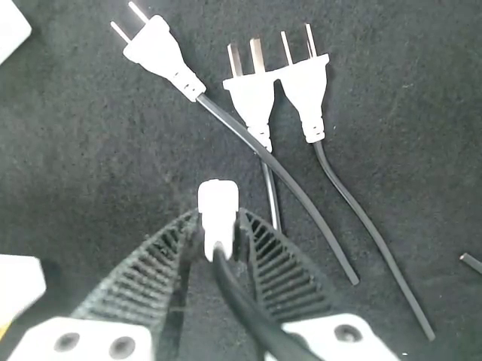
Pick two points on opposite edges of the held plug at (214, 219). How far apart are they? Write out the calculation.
Actual span ≈ 1.3 cm
Edges: (201, 220), (235, 219)
Span in pixels = √((235 − 201)² + (220 − 219)²) = 34 px
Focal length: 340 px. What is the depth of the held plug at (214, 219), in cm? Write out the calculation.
Depth = focal length × actual span ÷ span in pixels = 340 × 1.3 ÷ 34 = 13.0 cm
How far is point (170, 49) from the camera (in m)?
0.159
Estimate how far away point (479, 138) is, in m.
0.166
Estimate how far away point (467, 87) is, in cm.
16.2
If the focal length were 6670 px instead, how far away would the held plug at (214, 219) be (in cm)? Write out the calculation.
Depth = focal length × actual span ÷ span in pixels = 6670 × 1.3 ÷ 34 = 255.0 cm
